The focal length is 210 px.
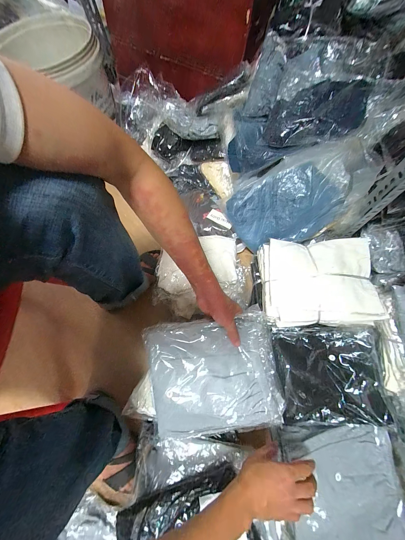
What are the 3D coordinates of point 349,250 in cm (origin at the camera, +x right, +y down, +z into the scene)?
(36.8, -4.8, 52.1)

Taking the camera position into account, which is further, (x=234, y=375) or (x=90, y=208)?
(x=234, y=375)

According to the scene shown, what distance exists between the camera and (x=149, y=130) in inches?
29.51

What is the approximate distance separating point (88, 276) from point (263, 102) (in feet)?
2.061

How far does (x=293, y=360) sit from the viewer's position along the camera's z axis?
0.508m

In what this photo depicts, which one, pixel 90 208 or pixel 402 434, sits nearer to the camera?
pixel 90 208

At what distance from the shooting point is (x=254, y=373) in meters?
0.434

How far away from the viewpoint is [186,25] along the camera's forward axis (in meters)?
0.577

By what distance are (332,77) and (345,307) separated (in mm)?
576

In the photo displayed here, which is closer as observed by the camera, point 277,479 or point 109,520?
point 277,479

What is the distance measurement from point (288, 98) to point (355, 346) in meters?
0.662

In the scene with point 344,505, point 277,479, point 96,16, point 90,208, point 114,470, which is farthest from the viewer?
point 96,16

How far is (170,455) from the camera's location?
455 mm

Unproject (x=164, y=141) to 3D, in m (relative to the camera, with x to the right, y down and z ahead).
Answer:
(-0.134, -0.451, 0.729)

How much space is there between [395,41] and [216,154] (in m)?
0.502

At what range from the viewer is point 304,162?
1.859ft

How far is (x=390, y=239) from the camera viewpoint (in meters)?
0.515

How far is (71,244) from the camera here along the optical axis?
267 millimetres

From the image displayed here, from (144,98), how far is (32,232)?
797mm

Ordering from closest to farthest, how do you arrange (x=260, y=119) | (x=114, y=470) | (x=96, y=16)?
(x=114, y=470) < (x=260, y=119) < (x=96, y=16)

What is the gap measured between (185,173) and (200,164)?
6.5 cm

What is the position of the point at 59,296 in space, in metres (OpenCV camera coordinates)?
(-0.468, 0.087, 0.680)

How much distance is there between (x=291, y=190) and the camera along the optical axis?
56.3cm
